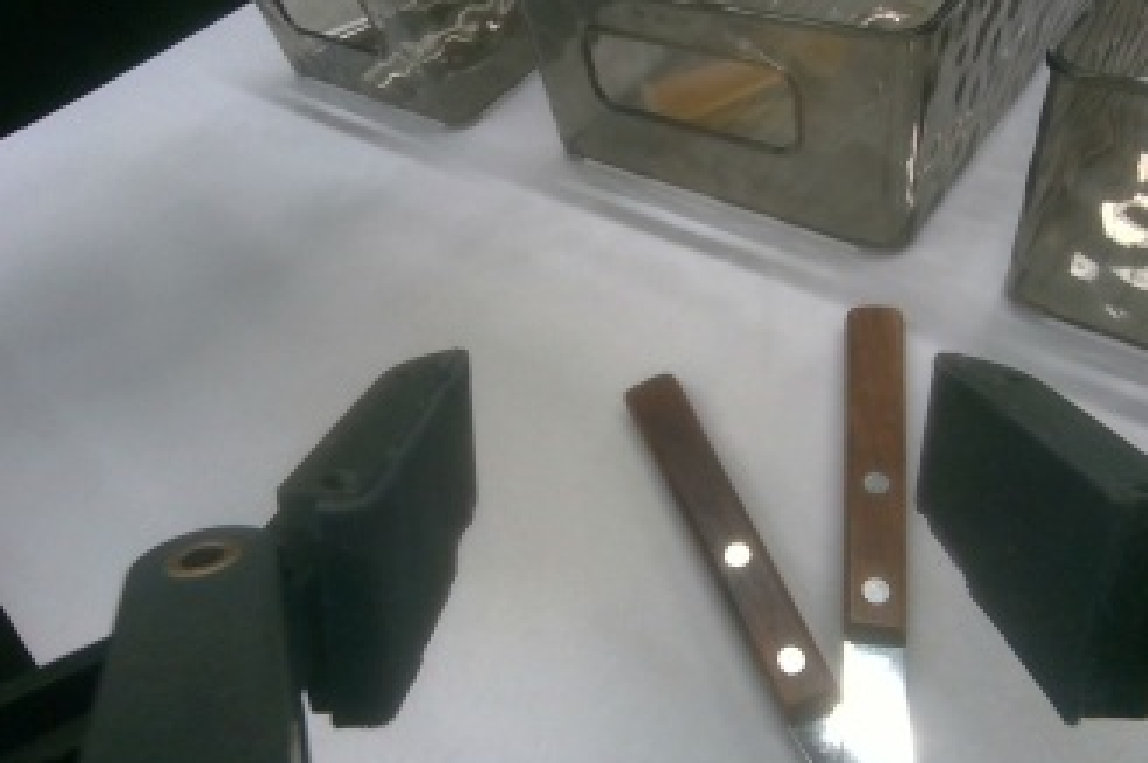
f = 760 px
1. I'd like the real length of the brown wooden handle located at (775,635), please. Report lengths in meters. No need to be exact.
approximately 0.09 meters
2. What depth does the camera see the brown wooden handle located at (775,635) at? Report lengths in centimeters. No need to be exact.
approximately 16 centimeters
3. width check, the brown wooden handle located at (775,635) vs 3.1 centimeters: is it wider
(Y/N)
N
